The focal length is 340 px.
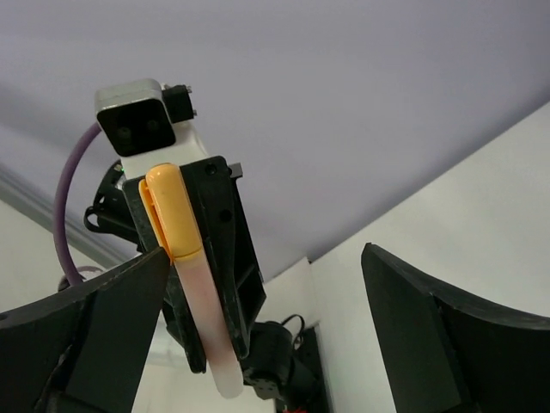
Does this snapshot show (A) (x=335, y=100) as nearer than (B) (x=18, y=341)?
No

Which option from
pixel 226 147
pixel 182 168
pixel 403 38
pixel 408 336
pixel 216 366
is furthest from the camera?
pixel 226 147

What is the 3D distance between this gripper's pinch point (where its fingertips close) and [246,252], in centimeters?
8.2

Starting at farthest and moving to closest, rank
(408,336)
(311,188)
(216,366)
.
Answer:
1. (311,188)
2. (216,366)
3. (408,336)

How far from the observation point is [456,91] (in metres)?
0.578

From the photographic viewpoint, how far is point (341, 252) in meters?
0.682

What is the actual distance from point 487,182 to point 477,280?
184 mm

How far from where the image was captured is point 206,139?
61.7 centimetres

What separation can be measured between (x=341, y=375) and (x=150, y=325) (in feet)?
1.453

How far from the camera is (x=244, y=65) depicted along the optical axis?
549mm

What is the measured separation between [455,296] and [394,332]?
1.15 inches

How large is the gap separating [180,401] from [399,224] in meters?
0.573

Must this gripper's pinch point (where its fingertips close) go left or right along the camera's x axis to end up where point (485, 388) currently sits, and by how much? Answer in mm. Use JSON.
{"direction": "right", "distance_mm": 44}

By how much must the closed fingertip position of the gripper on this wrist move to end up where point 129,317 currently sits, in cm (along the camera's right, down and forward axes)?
(-4.3, 1.6, -4.0)

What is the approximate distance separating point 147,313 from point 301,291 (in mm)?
582

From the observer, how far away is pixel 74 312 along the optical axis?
8.1cm

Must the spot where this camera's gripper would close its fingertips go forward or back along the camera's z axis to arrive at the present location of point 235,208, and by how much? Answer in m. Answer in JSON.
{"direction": "forward", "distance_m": 0.066}

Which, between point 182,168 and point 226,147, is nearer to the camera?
point 182,168

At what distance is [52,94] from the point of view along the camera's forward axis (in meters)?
0.565

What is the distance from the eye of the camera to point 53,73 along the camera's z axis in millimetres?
547

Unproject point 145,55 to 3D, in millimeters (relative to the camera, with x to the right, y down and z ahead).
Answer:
(-209, -244, 536)

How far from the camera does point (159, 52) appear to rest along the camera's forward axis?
1.751 feet

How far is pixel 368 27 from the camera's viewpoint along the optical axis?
52.2cm

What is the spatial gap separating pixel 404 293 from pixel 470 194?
53.9 cm

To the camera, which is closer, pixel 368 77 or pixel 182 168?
pixel 182 168

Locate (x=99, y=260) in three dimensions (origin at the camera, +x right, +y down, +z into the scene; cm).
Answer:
(-37.8, 10.9, 71.9)

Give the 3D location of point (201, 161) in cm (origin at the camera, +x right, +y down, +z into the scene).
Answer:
(-4.7, -3.0, 21.1)
